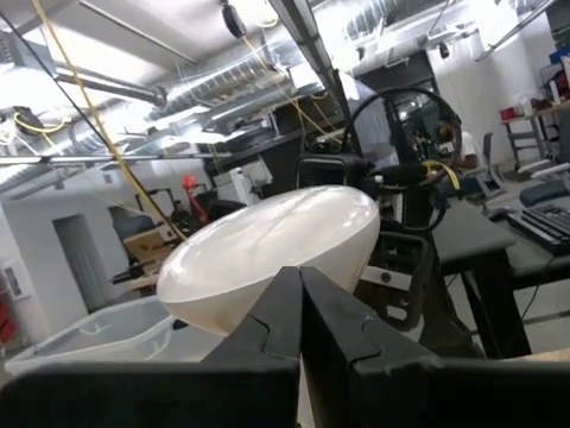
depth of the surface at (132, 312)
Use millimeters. The surface at (132, 312) sits about 1084 millimeters away.
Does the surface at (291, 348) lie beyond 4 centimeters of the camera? Yes
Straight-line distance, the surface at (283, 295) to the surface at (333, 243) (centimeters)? Straight line: 5.9 centimeters.
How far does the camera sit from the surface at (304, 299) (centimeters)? Somewhere near 8.5 centimeters.
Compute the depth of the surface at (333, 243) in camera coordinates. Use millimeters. 139 millimeters, roughly.
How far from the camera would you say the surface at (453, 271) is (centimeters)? Maybe 112.4 centimeters.
